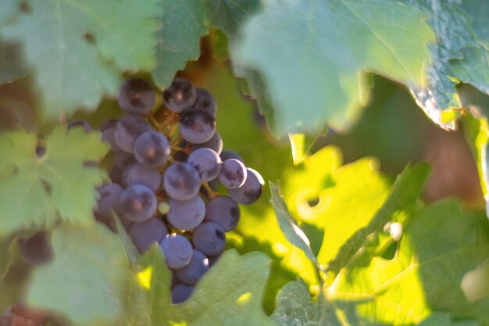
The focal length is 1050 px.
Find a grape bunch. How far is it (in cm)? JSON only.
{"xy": [173, 178], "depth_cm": 42.2}
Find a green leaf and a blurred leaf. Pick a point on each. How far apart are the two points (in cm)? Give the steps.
Green leaf: at (387, 212), depth ≈ 47.2 cm
Blurred leaf: at (290, 224), depth ≈ 42.5 cm
Offset across the image ≈ 4.5 cm
Depth offset = 47.2 - 42.5 = 4.7 cm
Total distance = √(offset across the image² + depth offset²) = √(4.5² + 4.7²) = 6.5 cm
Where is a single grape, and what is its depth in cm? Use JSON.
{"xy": [186, 213], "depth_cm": 42.6}
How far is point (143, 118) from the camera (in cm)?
43.3
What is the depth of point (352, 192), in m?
0.49
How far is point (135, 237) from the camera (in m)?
0.42
